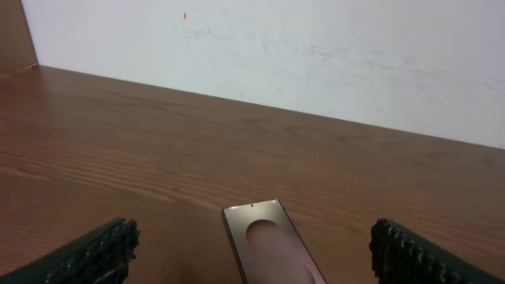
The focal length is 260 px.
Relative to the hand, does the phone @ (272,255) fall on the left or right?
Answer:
right
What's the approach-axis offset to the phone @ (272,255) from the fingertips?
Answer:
about 12.2 cm
